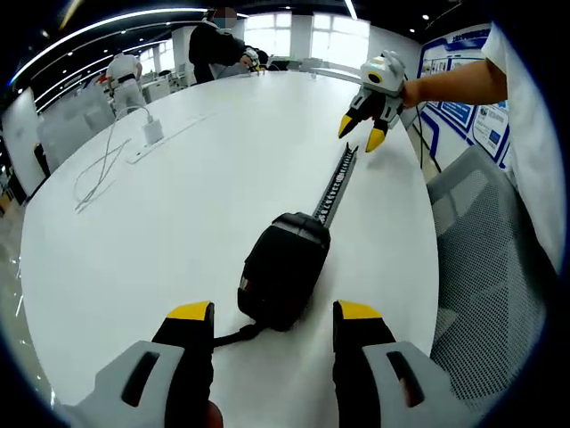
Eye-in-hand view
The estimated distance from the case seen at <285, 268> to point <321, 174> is 23 centimetres.
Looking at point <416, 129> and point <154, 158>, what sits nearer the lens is point <154, 158>.
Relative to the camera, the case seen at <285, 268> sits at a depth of 10 centimetres.
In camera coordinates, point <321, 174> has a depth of 30 centimetres.
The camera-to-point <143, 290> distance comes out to 15 centimetres.
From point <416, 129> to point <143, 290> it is 414 centimetres.
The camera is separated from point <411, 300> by 16 centimetres.
